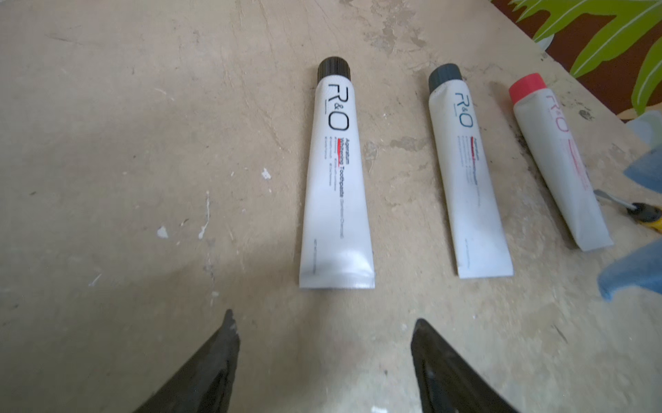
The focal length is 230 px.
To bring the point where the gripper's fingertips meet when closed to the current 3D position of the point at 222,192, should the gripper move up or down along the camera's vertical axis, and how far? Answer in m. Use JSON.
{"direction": "up", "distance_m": 0.057}

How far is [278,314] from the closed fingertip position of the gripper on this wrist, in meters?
0.051

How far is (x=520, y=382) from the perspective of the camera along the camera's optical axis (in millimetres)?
148

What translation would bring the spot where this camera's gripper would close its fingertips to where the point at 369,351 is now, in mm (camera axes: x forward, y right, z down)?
(43, 25, 33)

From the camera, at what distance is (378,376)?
0.134m

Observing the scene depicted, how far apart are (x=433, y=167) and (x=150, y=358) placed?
22.5cm

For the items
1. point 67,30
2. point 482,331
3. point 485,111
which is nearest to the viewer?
point 482,331

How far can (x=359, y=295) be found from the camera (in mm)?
149

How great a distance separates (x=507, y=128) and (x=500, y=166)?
0.175 ft

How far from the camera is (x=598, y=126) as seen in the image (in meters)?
0.274

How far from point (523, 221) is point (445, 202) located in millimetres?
73

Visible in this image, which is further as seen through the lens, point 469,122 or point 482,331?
point 469,122

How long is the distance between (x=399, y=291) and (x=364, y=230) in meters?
0.045

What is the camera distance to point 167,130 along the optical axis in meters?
0.166

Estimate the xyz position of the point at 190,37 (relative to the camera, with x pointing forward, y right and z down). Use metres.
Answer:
(0.204, -0.122, -0.136)

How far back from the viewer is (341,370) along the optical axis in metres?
0.132

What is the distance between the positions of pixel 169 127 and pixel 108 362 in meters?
0.136

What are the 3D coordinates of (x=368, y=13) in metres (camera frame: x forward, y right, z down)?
(0.269, 0.046, -0.206)

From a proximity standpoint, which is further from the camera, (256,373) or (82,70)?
(82,70)

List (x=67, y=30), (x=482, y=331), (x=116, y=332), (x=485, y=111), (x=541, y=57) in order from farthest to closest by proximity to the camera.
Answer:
(x=541, y=57)
(x=485, y=111)
(x=67, y=30)
(x=482, y=331)
(x=116, y=332)

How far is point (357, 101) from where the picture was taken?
213mm

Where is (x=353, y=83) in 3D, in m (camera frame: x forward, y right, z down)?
(0.221, 0.024, -0.106)

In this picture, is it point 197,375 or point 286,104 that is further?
point 286,104

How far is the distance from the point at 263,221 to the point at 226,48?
0.515ft

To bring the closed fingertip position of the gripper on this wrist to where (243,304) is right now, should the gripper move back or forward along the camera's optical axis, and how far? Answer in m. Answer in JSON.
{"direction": "forward", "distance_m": 0.039}

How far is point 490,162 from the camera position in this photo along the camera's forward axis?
0.216 m

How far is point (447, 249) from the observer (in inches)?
6.84
